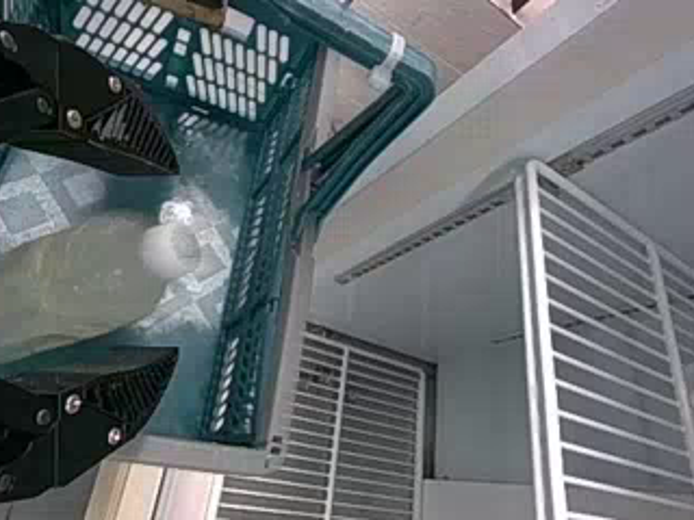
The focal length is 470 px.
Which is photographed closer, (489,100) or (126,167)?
(126,167)

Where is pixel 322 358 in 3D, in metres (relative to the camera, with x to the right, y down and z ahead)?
(-0.039, 0.152, 0.724)

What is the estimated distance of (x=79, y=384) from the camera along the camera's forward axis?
0.13 meters

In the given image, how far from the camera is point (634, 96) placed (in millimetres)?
290

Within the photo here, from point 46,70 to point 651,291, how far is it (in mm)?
443

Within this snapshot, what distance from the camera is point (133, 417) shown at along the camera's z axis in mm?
151

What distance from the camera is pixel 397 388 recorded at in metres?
0.79

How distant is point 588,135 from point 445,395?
565 mm

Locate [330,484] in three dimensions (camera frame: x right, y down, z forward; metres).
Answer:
(-0.024, 0.321, 0.671)

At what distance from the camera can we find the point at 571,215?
1.217ft

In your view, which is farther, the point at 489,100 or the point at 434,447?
the point at 434,447

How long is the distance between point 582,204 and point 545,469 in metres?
0.21

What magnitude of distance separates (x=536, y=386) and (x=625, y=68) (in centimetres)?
18.9

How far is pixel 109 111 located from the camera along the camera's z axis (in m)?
0.14

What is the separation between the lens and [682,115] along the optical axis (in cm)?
29.7

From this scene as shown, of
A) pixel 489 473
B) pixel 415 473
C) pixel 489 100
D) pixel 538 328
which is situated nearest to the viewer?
pixel 538 328

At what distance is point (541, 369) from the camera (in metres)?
0.27

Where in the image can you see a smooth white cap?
[170, 252]
